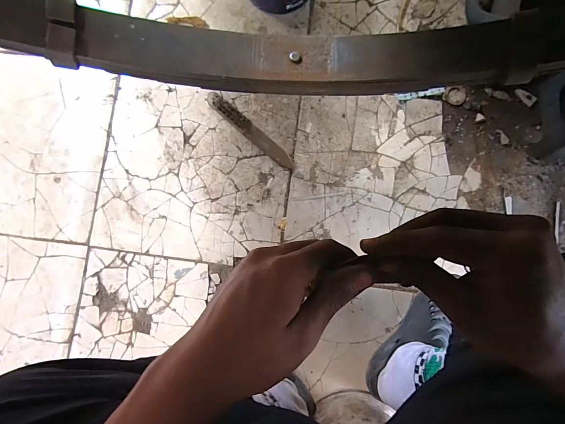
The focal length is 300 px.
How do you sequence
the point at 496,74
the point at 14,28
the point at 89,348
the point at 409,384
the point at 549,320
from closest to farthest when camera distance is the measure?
1. the point at 549,320
2. the point at 14,28
3. the point at 496,74
4. the point at 409,384
5. the point at 89,348

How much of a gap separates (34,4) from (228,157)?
368mm

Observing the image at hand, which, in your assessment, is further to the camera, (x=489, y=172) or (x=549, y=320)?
(x=489, y=172)

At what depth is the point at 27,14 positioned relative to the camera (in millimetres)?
317

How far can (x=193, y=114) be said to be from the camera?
64.4 cm

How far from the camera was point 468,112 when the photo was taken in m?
0.636

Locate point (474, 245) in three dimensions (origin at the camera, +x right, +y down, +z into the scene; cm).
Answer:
(11.7, 2.0, 18.5)

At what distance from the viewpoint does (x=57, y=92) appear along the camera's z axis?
64.8 centimetres

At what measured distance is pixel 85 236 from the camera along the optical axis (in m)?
0.629

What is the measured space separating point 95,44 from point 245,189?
0.349m

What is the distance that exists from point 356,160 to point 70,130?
60.3 centimetres

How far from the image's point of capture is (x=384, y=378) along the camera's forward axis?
519mm

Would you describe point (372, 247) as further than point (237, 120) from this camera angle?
No

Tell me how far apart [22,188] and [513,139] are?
40.13 inches

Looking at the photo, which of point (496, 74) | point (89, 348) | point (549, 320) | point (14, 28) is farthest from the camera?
point (89, 348)

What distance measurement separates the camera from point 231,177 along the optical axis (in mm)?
636

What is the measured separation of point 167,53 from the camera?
367mm

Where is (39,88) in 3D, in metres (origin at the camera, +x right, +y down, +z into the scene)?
(-0.517, -0.262, 0.647)

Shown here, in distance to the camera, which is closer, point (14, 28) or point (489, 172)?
point (14, 28)

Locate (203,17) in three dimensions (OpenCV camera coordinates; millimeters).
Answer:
(-167, -413, 647)

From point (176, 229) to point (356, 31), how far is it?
22.18 inches

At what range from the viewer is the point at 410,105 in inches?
25.02

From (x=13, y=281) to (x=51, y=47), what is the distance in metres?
0.527
